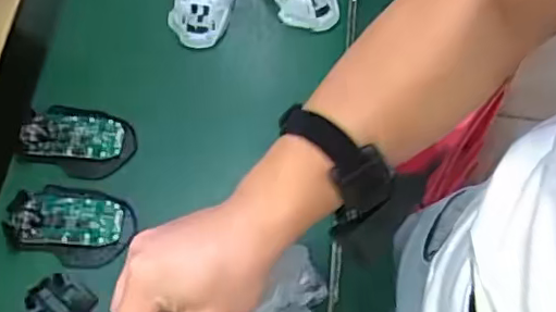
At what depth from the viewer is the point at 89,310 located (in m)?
0.555

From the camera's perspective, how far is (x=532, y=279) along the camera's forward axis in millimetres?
333

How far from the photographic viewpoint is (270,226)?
39.9 centimetres

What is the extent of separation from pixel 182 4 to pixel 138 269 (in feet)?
1.259

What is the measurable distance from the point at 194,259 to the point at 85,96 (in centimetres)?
33.1

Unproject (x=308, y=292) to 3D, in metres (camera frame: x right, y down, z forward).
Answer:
(0.025, 0.117, 0.557)

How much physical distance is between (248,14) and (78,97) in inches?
8.18

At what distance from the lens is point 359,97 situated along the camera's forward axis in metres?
0.396

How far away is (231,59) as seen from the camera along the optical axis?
723mm

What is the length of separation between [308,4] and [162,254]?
0.411 meters

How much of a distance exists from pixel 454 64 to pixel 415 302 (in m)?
0.249

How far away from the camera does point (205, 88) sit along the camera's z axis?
712 mm

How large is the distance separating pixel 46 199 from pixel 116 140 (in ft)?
0.288

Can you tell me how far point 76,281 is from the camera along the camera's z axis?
57.1cm

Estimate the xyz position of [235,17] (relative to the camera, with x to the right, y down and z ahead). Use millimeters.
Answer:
(-48, -153, 719)

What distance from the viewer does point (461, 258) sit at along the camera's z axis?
43.0 centimetres

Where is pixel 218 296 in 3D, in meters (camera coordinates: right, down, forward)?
(-0.037, 0.086, 0.396)

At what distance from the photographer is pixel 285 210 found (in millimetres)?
398
